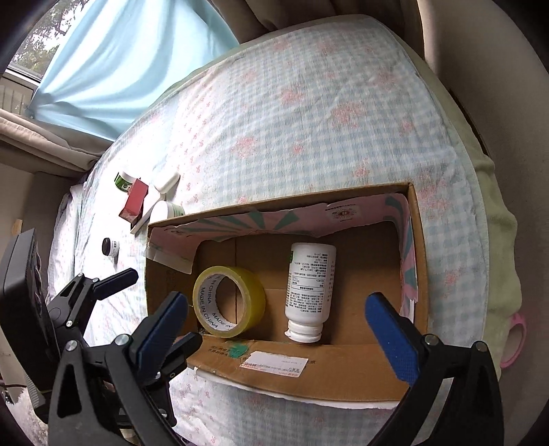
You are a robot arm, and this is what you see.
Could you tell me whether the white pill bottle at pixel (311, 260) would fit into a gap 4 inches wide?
yes
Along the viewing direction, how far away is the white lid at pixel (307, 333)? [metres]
about 0.204 metres
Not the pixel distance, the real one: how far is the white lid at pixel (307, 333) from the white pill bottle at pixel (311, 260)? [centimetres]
about 7.9 centimetres
